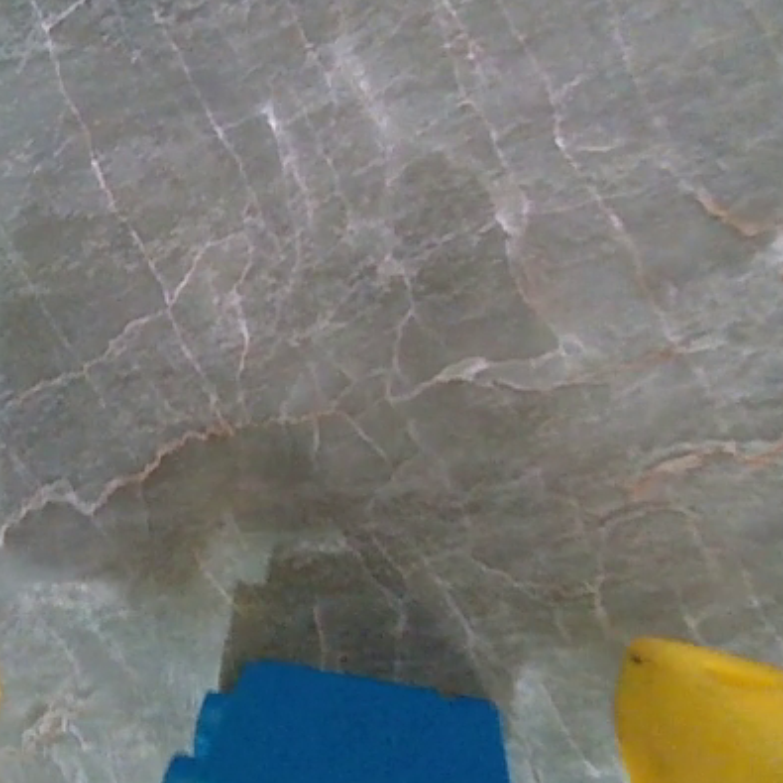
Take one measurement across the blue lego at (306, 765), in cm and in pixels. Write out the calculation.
True size ≈ 4.2 cm
Opposite edges: (169, 765), (506, 765)
Size in pixels = 506 - 169 = 337 px
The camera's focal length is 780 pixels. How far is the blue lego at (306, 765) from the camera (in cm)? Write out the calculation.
Depth = focal length * true size / size in pixels = 780 * 4.2 / 337 = 9.7 cm
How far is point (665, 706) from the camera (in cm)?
8.3
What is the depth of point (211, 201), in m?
0.112
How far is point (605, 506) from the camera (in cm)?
10.9
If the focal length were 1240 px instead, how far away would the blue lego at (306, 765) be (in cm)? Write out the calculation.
Depth = focal length * true size / size in pixels = 1240 * 4.2 / 337 = 15.5 cm
